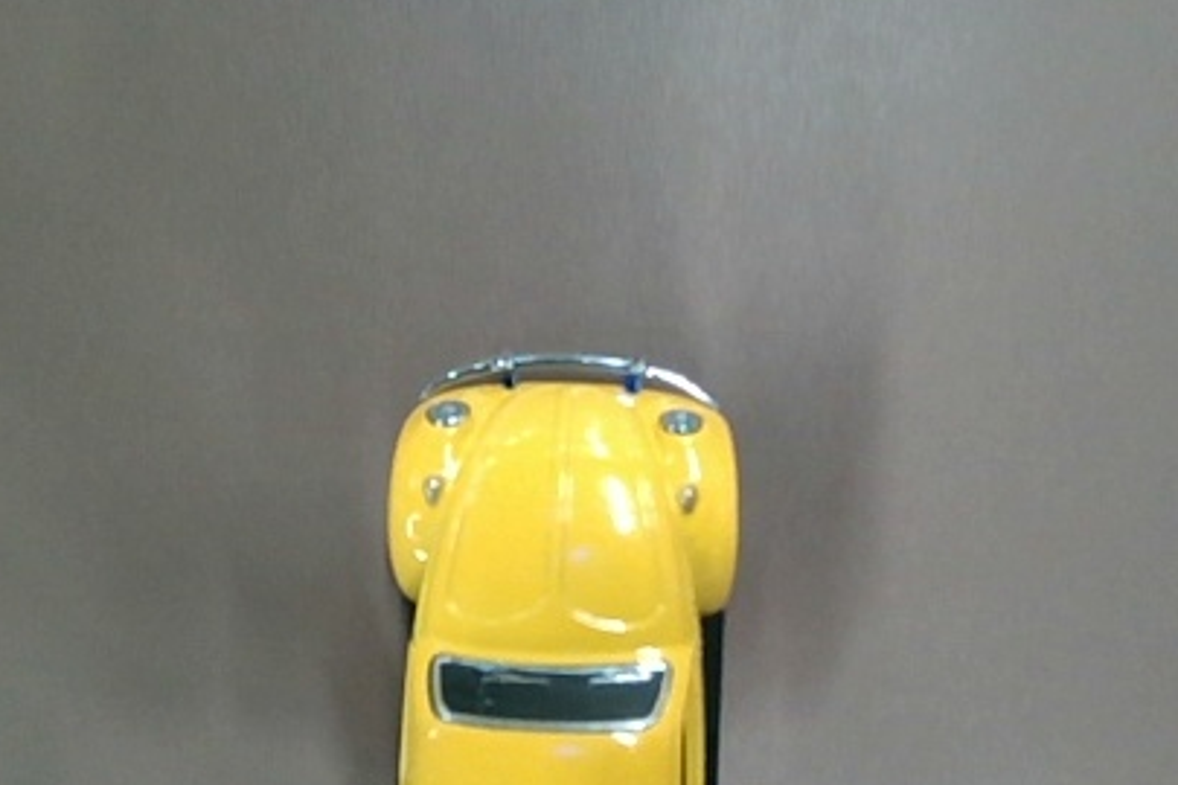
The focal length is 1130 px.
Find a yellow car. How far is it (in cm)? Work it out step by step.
Position in the image: (562, 486)
Endpoints: (402, 742), (705, 742)
Size in pixels = 705 − 402 = 303 px
Real size ≈ 3.8 cm
Depth = focal length × real size ÷ size in pixels = 1130 × 3.8 ÷ 303 = 14.2 cm
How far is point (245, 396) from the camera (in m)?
0.167
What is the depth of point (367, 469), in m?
0.168
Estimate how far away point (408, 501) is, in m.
0.150
